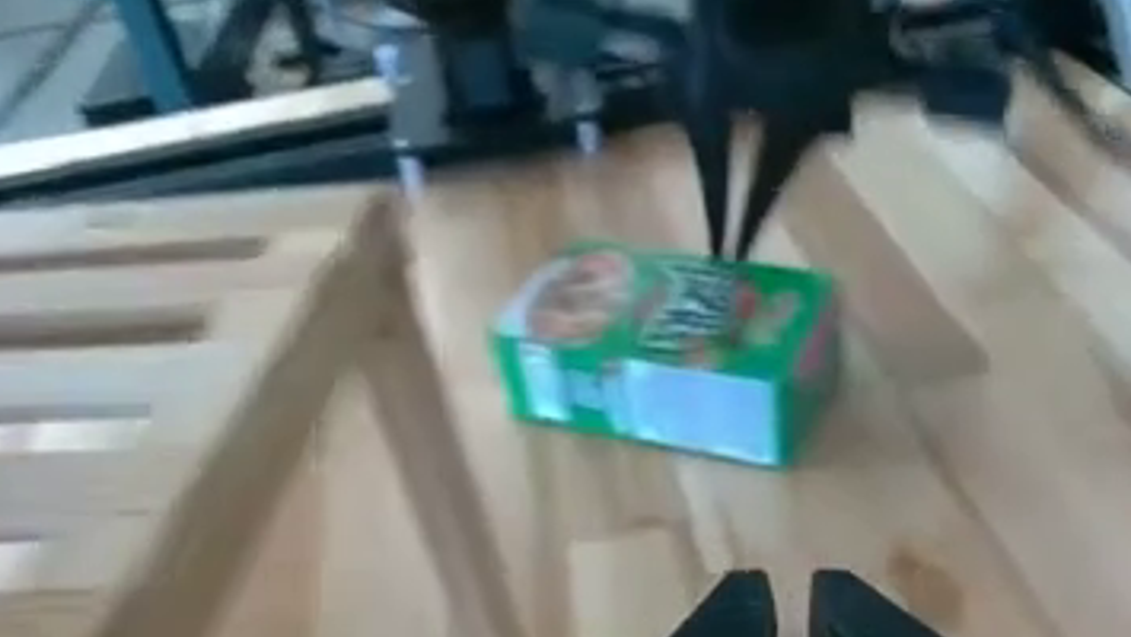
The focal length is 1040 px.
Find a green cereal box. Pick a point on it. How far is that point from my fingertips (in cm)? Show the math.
Where the fingertips would meet: pixel (801, 623), depth ≈ 11.0 cm
Green cereal box: pixel (667, 351), depth ≈ 37.2 cm
Forward = object depth − fingertip depth = 37.2 − 11.0 = 26.2 cm
Right of the fingertips ≈ -2.4 cm
Down from the fingertips ≈ -5.2 cm
Total distance = √(forward² + right² + down²) = √(26.2² + (-2.4)² + (-5.2)²) = 26.8 cm
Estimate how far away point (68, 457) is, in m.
0.14
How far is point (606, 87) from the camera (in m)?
0.63
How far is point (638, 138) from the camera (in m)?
0.62
